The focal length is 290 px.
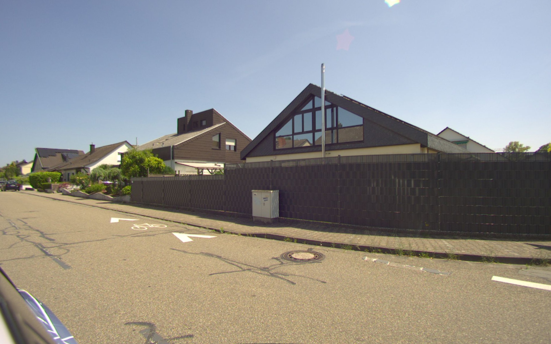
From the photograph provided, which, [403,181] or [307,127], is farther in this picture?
[307,127]

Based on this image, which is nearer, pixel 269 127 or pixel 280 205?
pixel 280 205

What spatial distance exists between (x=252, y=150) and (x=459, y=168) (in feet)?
47.8

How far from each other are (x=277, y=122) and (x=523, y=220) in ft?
44.9

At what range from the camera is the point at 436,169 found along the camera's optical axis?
6807mm

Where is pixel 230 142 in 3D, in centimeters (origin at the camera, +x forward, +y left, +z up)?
(2959, 426, 284)

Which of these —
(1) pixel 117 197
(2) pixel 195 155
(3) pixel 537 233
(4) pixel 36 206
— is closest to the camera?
(3) pixel 537 233

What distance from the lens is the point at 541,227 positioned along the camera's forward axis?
6228 mm

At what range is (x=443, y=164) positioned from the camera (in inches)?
266

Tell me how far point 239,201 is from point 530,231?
8.13m

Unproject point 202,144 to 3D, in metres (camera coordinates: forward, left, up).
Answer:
(25.33, 6.09, 2.24)

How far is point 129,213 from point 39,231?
4128 mm

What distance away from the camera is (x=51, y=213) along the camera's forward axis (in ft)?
39.1

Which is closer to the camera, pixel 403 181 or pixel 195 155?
pixel 403 181

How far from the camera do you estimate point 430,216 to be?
6.75 m

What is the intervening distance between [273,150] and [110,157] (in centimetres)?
3163

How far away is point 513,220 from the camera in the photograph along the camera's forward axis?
6.40m

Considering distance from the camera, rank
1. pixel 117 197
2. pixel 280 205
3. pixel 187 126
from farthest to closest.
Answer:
pixel 187 126 > pixel 117 197 > pixel 280 205

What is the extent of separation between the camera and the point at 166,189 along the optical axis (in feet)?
46.9

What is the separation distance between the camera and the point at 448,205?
264 inches

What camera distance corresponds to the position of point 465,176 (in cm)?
665

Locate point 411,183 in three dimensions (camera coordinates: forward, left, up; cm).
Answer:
(691, -338, -29)

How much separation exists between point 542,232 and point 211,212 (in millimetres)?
9579
